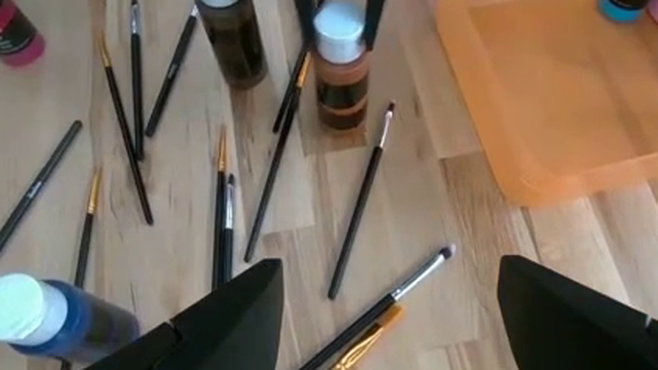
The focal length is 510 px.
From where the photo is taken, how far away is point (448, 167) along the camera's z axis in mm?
334

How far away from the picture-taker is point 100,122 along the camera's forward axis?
14.09 inches

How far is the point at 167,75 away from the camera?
0.368 metres

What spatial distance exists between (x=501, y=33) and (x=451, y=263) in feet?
0.612

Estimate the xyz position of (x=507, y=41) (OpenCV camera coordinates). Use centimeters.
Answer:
(13.6, -10.9, 37.4)

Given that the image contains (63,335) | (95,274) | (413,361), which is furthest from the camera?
(95,274)

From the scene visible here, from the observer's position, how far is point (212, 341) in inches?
2.69

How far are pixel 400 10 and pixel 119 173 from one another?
0.239m

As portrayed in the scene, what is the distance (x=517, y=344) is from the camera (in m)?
0.095

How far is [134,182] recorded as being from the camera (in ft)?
1.107

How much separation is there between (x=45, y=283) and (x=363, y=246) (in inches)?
6.74

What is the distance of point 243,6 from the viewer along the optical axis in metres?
0.303

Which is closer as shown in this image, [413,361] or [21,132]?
[413,361]

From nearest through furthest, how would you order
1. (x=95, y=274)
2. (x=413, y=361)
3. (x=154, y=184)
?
(x=413, y=361) → (x=95, y=274) → (x=154, y=184)

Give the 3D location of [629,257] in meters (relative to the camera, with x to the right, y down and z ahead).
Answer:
(0.188, 0.045, 0.305)

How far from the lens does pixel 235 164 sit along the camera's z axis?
0.341m

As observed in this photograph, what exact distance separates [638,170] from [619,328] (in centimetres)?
25.6

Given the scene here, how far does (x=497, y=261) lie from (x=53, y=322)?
0.238 metres

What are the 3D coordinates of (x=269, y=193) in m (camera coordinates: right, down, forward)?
(-0.038, 0.006, 0.330)

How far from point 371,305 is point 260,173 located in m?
0.113

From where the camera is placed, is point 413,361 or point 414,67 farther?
point 414,67

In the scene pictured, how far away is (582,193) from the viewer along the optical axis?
30.8 centimetres
